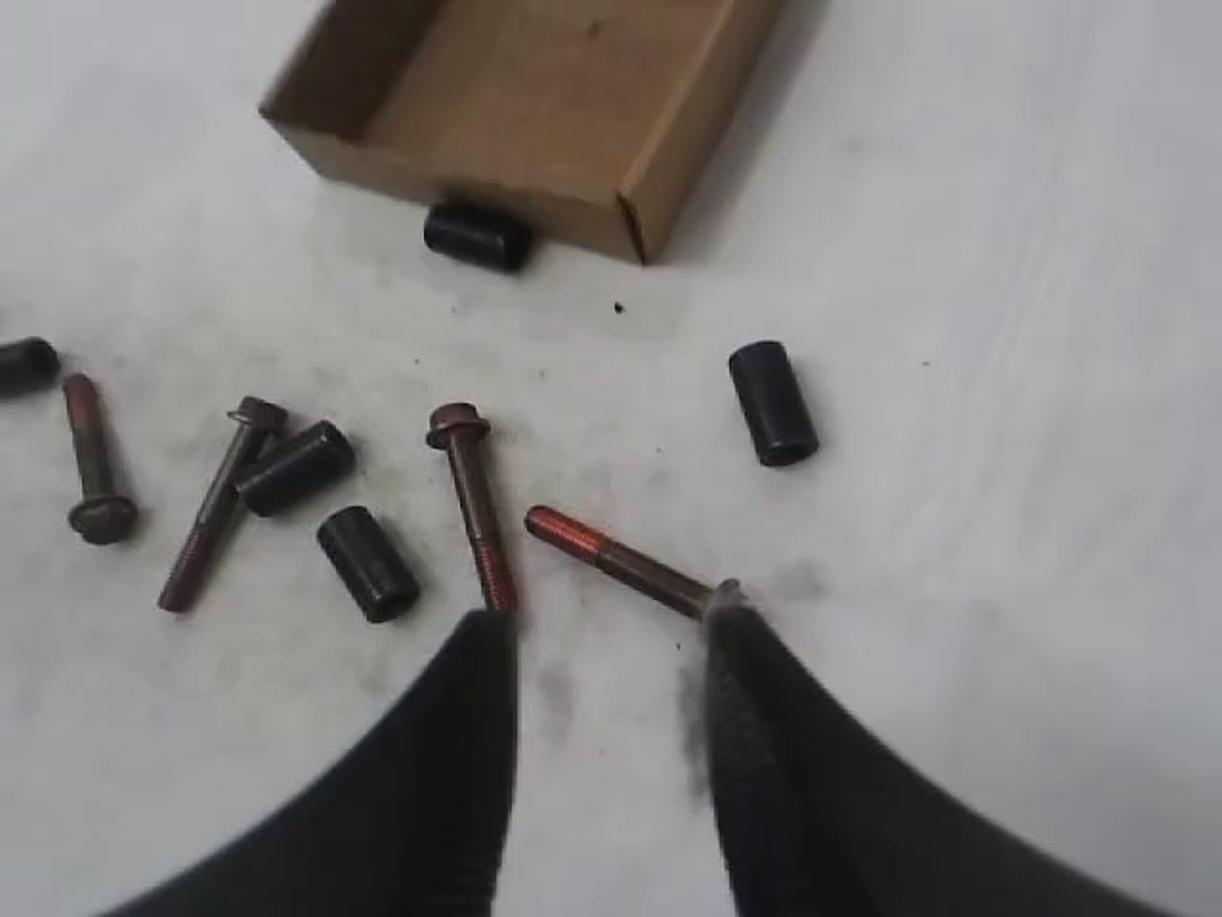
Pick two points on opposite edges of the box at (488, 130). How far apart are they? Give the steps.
Physical size ~ 15.1 cm
Edge pixels: (279, 130), (720, 130)
Apparent size = 720 - 279 = 441 px
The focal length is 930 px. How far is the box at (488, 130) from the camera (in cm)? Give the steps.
Depth = focal length * physical size / apparent size = 930 * 15.1 / 441 = 31.8 cm
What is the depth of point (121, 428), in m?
0.340
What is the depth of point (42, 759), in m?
0.298
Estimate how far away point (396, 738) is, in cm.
8.5
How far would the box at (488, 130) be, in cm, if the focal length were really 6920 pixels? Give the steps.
Depth = focal length * physical size / apparent size = 6920 * 15.1 / 441 = 236.9 cm
